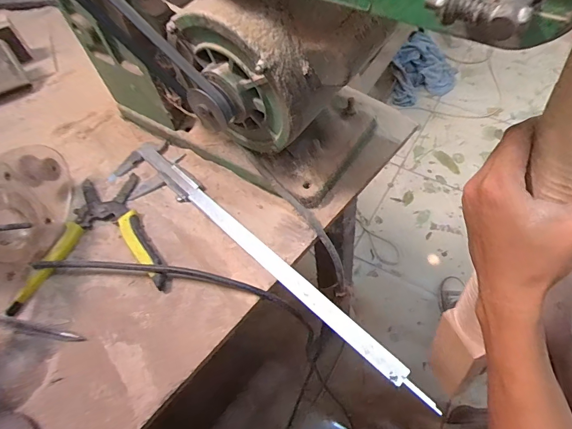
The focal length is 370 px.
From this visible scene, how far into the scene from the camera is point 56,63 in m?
0.59

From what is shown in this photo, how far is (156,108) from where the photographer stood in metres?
0.44

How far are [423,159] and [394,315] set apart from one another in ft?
1.95

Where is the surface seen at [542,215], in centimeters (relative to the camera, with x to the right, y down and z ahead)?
(17.5, 0.0, 24.1)

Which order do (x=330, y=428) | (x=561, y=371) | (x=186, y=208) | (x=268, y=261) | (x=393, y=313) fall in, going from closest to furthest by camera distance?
(x=268, y=261) < (x=186, y=208) < (x=561, y=371) < (x=330, y=428) < (x=393, y=313)

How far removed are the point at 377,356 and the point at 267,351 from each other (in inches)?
29.17

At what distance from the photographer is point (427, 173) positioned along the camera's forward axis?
4.222 ft

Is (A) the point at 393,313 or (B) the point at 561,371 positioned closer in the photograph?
(B) the point at 561,371

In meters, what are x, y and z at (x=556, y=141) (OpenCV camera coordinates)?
(0.179, -0.048, 0.233)

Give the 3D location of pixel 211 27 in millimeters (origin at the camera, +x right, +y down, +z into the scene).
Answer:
(-56, -144, 292)

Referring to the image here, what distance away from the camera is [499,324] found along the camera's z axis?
266 mm

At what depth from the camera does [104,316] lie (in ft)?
1.17

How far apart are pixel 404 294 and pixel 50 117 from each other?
917 millimetres

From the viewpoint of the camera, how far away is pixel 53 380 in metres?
0.33

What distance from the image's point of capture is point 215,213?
40.4cm

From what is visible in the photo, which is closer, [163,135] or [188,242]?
[188,242]

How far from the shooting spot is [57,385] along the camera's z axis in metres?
0.34

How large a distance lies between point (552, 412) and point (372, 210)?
3.240ft

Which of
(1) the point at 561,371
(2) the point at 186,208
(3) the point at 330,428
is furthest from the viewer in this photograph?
(3) the point at 330,428

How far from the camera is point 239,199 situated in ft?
1.36

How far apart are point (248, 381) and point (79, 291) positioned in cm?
62.3

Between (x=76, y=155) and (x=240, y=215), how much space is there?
0.23 m

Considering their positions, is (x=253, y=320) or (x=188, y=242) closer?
(x=188, y=242)
